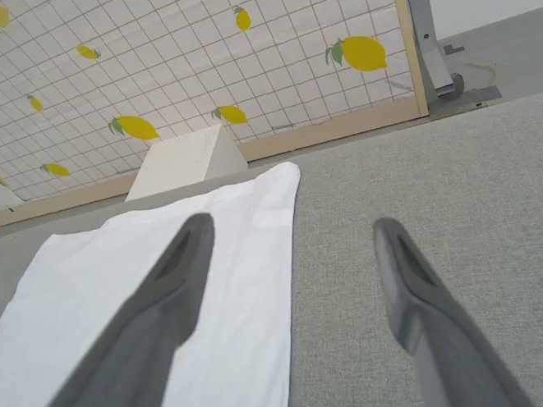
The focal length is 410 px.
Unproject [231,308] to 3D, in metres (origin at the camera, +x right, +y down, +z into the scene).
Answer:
(-0.031, 0.084, 0.324)

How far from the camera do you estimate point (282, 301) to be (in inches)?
12.13

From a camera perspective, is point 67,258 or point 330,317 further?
point 67,258

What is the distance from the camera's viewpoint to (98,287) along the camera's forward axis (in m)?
0.414

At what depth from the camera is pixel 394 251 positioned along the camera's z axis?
9.4 cm

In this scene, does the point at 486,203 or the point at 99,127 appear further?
the point at 99,127

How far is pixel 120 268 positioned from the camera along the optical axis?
420 millimetres

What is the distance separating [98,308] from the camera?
1.287 feet

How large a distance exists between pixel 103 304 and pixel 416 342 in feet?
1.218

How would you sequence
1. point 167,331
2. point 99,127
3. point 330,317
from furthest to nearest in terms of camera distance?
1. point 99,127
2. point 330,317
3. point 167,331

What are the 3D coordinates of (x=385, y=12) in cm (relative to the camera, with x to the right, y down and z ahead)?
(22.3, -37.1, 76.5)

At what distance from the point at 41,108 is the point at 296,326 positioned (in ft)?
3.427

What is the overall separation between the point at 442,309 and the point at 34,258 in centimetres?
53.7

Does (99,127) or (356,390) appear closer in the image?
(356,390)

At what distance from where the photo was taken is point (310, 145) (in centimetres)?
104.6

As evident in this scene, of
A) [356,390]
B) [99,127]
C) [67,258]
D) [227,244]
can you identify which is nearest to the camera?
[356,390]

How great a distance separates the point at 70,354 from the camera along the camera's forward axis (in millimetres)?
365

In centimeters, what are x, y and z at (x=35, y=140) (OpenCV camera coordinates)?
(-67.0, -17.9, 114.8)

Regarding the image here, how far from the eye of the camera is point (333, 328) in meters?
0.276

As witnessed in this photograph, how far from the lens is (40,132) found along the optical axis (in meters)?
1.124

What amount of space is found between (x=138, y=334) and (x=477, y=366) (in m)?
0.058

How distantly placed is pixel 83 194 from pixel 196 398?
3.892ft

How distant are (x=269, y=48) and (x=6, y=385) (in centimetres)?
73.3
